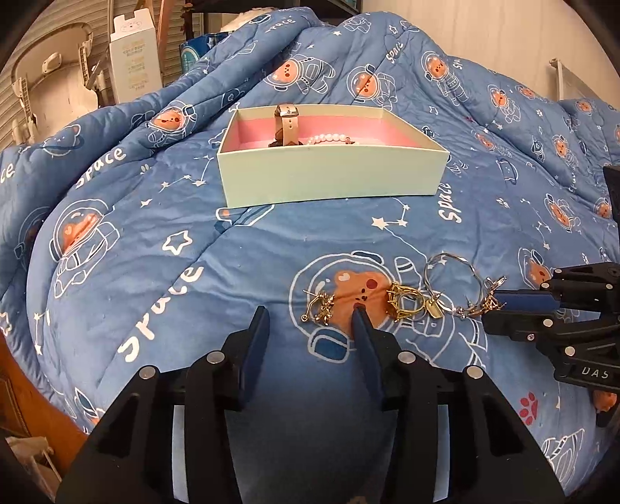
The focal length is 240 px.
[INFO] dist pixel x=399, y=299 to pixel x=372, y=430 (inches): 3.0
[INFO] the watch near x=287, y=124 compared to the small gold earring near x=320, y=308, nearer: small gold earring
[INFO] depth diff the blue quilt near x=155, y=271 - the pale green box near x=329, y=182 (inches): -2.1
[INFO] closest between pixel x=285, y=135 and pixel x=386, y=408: pixel x=386, y=408
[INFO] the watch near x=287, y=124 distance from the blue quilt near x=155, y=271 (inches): 7.3
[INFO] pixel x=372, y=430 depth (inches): 3.0
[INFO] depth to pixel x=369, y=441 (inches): 2.9
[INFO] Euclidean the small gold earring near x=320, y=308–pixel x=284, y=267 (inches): 1.4
